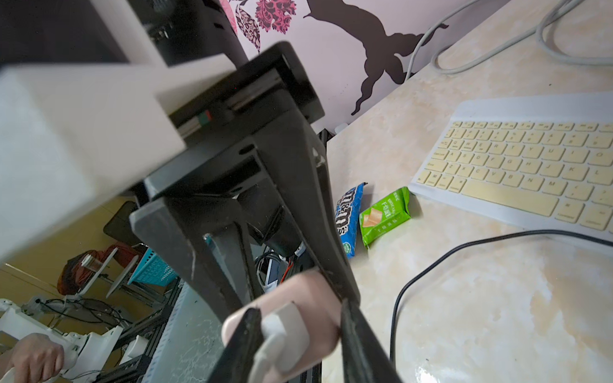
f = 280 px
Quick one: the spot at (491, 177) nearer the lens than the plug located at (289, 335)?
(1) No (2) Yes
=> 1
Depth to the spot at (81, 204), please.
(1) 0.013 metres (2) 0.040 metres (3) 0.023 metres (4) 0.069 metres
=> 2
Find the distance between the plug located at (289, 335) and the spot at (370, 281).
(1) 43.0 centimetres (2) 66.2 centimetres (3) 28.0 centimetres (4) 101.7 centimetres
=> 3
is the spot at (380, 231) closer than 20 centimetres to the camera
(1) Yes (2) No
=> 2
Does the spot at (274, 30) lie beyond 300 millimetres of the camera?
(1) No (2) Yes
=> 2
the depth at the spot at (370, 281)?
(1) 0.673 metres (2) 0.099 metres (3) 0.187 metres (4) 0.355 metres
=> 4
